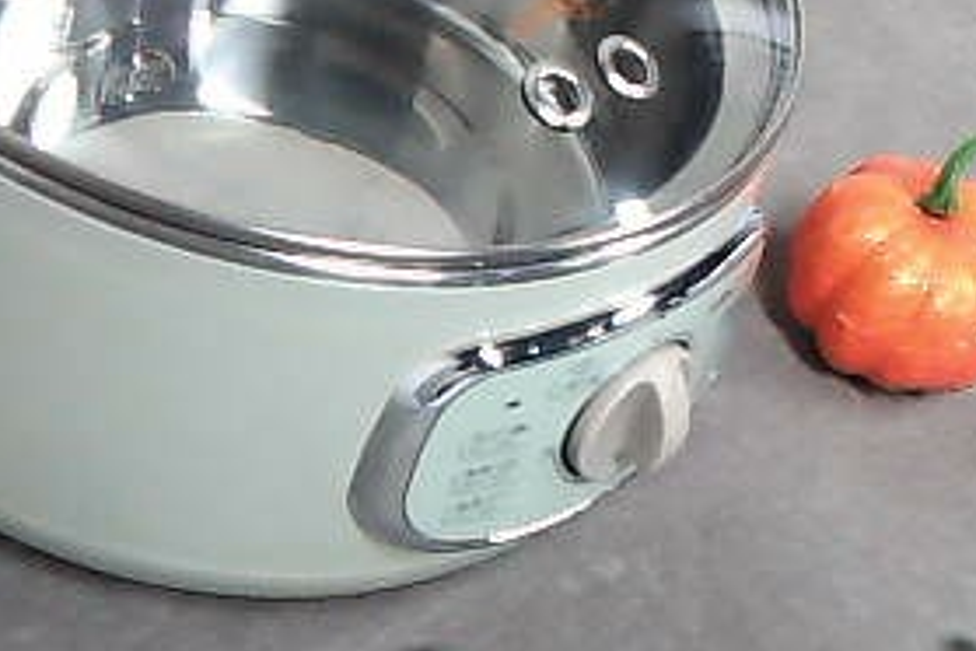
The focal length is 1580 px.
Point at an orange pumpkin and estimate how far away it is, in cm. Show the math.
Location: (911, 267)
Endpoints: (887, 159), (932, 385)
Span in the image = sqrt((932 - 887)**2 + (385 - 159)**2) = 230 px
Real span ~ 7.7 cm
Distance = focal length * real span / span in the image = 1580 * 7.7 / 230 = 52.9 cm
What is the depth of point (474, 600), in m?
0.43
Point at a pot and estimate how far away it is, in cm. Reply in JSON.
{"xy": [264, 57], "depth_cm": 48.9}
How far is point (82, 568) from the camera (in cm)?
39.6
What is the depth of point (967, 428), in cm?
54.0
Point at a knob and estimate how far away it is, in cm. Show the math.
Location: (631, 428)
Endpoints: (579, 478), (691, 367)
Span in the image = sqrt((691 - 579)**2 + (478 - 367)**2) = 158 px
Real span ~ 3.7 cm
Distance = focal length * real span / span in the image = 1580 * 3.7 / 158 = 37.0 cm
